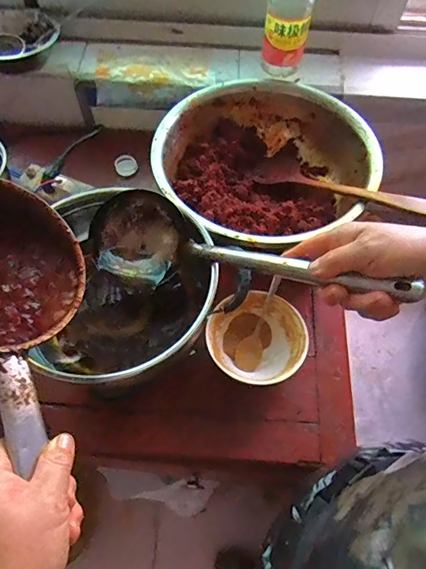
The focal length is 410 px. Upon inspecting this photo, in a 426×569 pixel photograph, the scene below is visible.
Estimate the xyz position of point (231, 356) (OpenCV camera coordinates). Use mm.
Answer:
(26, 103, 594)

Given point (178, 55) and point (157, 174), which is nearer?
point (157, 174)

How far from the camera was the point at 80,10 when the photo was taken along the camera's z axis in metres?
0.78

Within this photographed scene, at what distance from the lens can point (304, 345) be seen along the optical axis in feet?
1.82

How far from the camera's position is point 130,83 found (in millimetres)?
767

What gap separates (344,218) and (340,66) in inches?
15.81

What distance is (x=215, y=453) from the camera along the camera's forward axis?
563 mm

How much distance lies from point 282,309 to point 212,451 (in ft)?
0.71

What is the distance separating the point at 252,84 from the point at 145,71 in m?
0.20

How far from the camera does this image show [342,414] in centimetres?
56.6

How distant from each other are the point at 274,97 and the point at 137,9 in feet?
1.01

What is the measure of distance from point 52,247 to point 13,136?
0.61m

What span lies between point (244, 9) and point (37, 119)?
18.28 inches

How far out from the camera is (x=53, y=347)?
51.1 centimetres

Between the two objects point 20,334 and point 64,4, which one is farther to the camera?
point 64,4

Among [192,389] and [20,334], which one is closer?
[20,334]

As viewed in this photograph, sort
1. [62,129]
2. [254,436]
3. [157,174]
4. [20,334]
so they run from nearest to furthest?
[20,334] < [254,436] < [157,174] < [62,129]

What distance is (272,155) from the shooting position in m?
0.83

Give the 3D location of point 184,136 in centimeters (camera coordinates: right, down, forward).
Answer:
(-5.0, -25.8, 72.3)

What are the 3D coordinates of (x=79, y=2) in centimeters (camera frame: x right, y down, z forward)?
(-24.9, -52.4, 77.1)

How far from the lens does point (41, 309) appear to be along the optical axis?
36.8 cm

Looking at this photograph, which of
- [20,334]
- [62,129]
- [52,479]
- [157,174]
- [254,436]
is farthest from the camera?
[62,129]

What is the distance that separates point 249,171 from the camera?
0.77 metres
